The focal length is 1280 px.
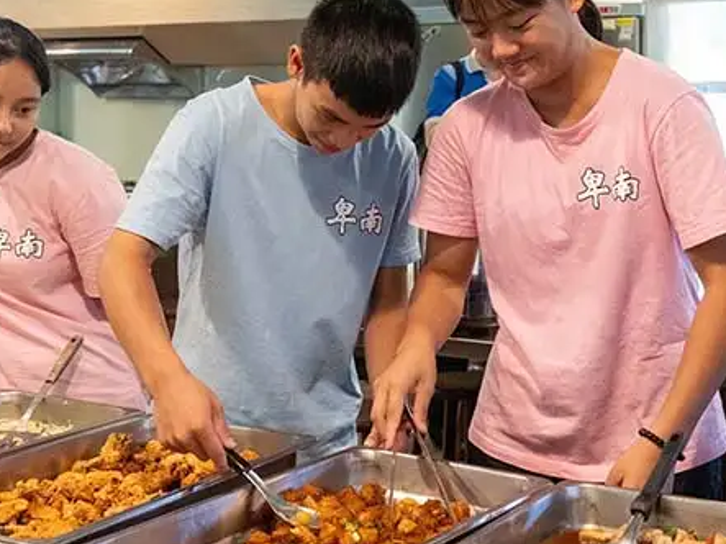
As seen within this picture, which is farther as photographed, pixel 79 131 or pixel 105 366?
pixel 79 131

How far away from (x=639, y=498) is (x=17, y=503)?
81 cm

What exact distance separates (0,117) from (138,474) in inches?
32.1

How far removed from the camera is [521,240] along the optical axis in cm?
189

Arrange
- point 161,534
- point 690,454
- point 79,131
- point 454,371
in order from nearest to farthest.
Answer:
point 161,534 < point 690,454 < point 454,371 < point 79,131

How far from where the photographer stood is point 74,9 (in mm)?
7857

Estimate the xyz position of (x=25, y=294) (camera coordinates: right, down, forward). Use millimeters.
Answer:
(-626, 41, 2445)

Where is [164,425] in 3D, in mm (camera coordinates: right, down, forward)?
(-273, 212, 1802)

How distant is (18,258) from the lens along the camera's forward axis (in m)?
2.42

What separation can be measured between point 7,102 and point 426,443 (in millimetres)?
1035

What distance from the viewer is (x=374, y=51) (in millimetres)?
1807

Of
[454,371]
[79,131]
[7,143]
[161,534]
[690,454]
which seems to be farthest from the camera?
[79,131]

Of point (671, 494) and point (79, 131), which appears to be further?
point (79, 131)

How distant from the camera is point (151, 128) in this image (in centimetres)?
852

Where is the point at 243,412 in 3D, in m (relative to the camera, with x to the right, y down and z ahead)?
(-0.20, 0.23, 2.15)

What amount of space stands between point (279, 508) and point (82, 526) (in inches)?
9.8

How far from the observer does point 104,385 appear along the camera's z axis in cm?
248

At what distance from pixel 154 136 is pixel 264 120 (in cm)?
655

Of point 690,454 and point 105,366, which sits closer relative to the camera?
point 690,454

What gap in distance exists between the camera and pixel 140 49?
308 inches

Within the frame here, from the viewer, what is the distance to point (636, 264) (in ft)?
6.03

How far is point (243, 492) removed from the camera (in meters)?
1.74

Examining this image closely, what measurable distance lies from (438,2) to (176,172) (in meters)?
4.50
